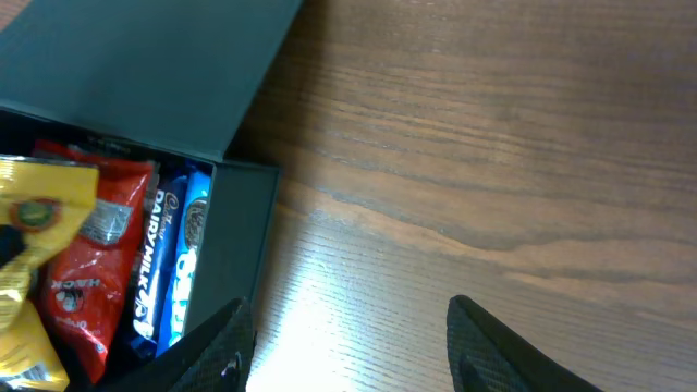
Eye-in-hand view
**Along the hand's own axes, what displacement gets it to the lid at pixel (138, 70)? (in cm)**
Left by 12.8 cm, then up by 5.1 cm, then forward by 15.6 cm

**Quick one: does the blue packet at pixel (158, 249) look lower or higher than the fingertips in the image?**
Higher

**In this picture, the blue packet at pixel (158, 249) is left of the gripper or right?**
Left

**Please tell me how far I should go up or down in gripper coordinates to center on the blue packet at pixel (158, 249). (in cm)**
Down by 6.6 cm

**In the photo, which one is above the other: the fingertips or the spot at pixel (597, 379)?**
The fingertips

